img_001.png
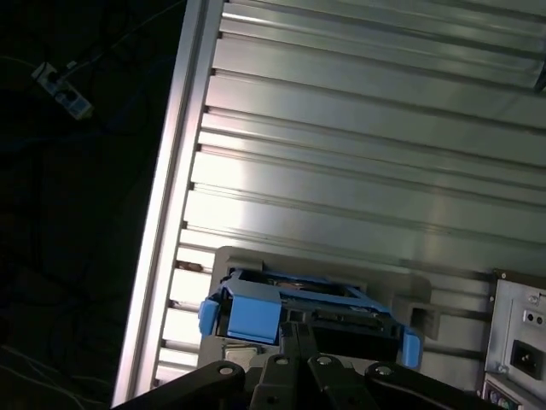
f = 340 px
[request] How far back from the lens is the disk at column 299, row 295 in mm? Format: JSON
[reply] {"result_mm": 212}
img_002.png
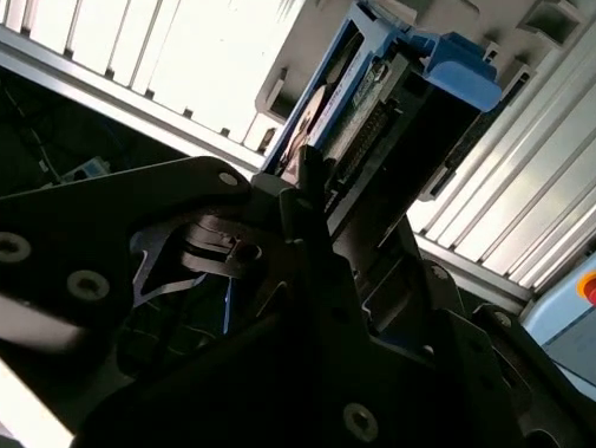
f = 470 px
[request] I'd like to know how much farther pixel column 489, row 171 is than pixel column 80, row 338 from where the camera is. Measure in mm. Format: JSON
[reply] {"result_mm": 411}
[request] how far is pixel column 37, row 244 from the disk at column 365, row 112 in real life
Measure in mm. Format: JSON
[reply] {"result_mm": 97}
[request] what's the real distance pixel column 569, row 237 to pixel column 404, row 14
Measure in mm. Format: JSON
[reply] {"result_mm": 305}
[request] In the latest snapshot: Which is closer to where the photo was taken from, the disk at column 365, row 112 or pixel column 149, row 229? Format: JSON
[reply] {"result": "pixel column 149, row 229"}
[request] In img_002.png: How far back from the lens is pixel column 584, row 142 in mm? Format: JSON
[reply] {"result_mm": 457}
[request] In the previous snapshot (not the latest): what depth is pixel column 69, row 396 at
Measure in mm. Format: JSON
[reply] {"result_mm": 1131}
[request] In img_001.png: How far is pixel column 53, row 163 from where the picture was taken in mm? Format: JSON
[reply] {"result_mm": 1116}
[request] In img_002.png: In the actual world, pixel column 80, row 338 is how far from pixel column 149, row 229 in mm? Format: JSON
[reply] {"result_mm": 29}
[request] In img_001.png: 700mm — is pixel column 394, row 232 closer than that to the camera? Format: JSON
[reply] {"result": true}
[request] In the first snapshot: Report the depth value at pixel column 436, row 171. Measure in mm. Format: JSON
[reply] {"result_mm": 346}
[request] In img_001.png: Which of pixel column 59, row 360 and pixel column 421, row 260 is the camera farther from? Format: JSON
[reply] {"result": "pixel column 59, row 360"}
